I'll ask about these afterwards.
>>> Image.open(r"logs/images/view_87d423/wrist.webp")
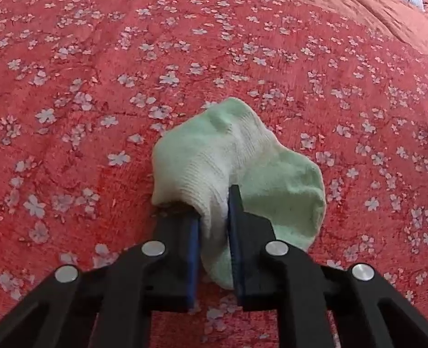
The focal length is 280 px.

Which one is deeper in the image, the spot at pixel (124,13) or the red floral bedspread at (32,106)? the spot at pixel (124,13)
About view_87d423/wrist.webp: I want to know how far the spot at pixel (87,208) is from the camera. 11.8cm
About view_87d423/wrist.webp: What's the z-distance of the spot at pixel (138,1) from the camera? 21.4cm
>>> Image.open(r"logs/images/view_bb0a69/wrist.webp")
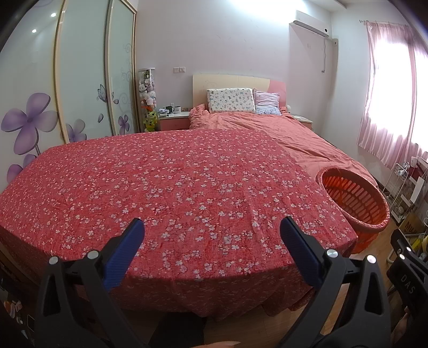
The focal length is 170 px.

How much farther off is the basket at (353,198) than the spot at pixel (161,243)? 21.3cm
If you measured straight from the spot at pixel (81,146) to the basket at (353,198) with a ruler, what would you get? 110.2cm
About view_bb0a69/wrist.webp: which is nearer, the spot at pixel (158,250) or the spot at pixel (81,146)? the spot at pixel (158,250)
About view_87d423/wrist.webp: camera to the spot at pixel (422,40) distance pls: 104.1cm
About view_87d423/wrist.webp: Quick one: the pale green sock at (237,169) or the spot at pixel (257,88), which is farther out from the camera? the spot at pixel (257,88)
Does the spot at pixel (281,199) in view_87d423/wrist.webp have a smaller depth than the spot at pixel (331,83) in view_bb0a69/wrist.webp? yes
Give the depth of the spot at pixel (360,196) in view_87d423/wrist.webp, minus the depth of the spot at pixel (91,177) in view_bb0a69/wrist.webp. -19.5cm
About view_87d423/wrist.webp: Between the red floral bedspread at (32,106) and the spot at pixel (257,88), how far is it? 14.6cm
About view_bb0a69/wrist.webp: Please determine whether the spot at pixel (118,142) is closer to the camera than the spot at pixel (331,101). yes
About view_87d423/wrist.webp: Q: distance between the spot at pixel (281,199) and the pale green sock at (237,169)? 2.4cm
